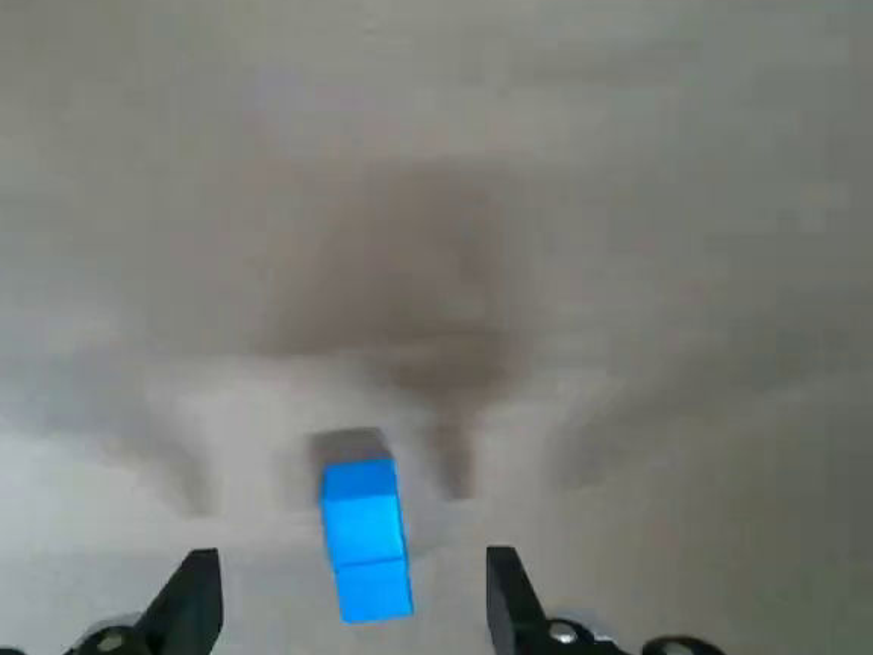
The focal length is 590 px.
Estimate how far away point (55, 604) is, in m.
0.173
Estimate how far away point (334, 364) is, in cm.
15.6
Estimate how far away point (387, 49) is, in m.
0.134
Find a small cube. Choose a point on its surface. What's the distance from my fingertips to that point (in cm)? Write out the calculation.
Where the fingertips would meet: at (357, 561), depth ≈ 15.6 cm
Small cube: at (373, 589), depth ≈ 15.0 cm
Forward = object depth - fingertip depth = 15.0 - 15.6 = -0.6 cm
Right of the fingertips ≈ 0.4 cm
Down from the fingertips ≈ 0.5 cm
Distance = √(forward² + right² + down²) = √((-0.6)² + 0.4² + 0.5²) = 0.9 cm
